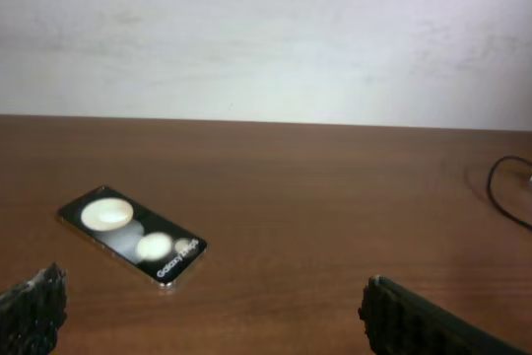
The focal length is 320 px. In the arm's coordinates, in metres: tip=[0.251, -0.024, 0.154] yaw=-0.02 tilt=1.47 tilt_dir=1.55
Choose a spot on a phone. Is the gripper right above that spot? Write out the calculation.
Phone: pixel (155, 245)
Spot straight below the gripper: below the image
Gap right in the image ≈ -0.057 m
Gap up in the image ≈ 0.184 m
Image right, in the arm's axes = (cos(yaw), sin(yaw)) = (cos(-0.02), sin(-0.02)) = (1.000, -0.020)
Image up, in the arm's axes = (-sin(yaw), cos(yaw)) = (0.020, 1.000)
Move = gap right × image right + gap up × image up = -0.057 × (1.000, -0.020) + 0.184 × (0.020, 1.000) = (-0.053, 0.185) m
Goal = tip + move = (0.251, -0.024) + (-0.053, 0.185) = (0.198, 0.161) m
Length of the move = √((-0.053)² + 0.185²) = 0.192 m
Lined up (within 0.02 m)? 0.192 ≥ 0.02, so no
